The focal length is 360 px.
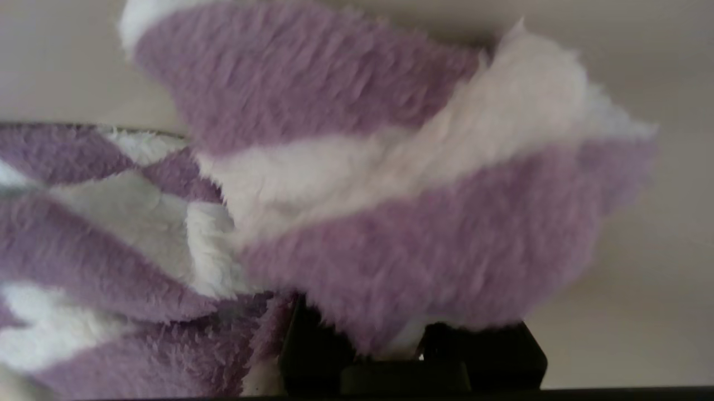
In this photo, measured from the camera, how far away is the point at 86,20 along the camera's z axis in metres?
0.104

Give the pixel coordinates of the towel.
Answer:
[357,195]

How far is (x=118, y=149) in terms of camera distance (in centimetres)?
11.9

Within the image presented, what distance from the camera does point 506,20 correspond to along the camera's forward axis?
96 mm

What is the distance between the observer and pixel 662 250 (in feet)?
0.393

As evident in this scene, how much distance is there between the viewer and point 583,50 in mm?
98
